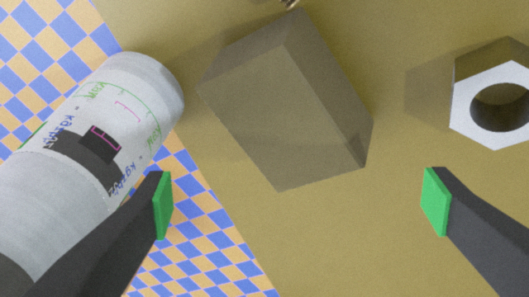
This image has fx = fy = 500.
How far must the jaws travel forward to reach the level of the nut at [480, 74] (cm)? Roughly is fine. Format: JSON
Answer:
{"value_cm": 2}
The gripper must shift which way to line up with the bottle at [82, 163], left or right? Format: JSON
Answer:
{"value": "left"}
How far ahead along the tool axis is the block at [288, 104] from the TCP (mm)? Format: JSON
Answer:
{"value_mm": 29}
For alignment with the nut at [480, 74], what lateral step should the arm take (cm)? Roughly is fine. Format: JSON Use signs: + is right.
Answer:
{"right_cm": 6}
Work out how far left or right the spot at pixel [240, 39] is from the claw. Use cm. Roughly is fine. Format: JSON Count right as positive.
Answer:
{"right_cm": -2}
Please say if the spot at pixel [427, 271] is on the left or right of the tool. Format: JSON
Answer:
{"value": "right"}
